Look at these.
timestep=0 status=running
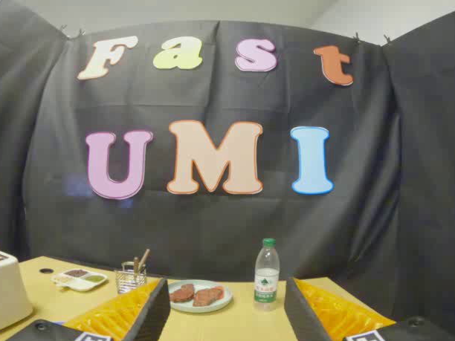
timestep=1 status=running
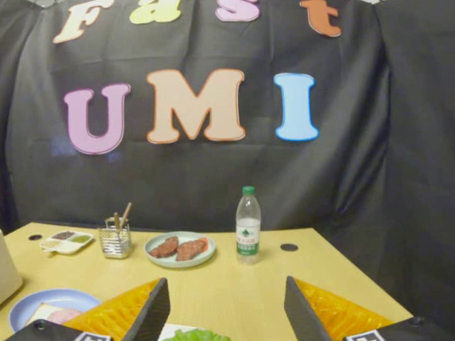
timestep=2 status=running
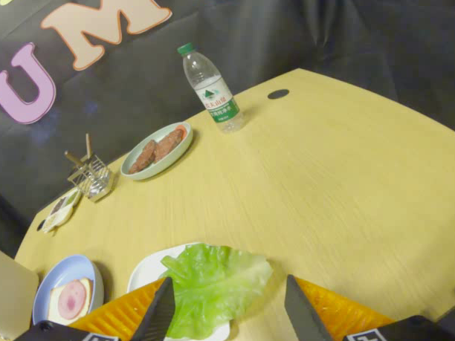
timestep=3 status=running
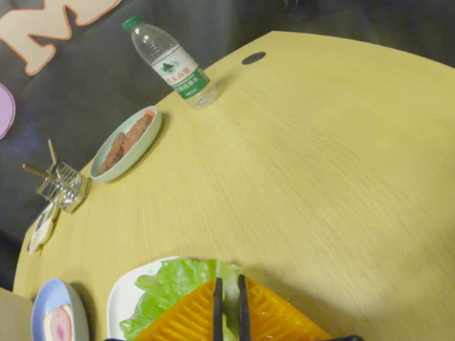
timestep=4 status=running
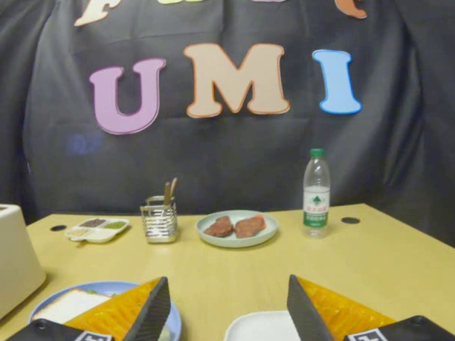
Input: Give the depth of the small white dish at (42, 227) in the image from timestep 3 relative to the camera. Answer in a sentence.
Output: I'd estimate 0.545 m.
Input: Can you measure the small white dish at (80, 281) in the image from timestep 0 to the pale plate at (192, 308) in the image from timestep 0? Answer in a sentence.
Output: It comes to 0.409 m.
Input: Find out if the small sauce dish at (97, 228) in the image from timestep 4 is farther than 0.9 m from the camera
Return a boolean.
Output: false
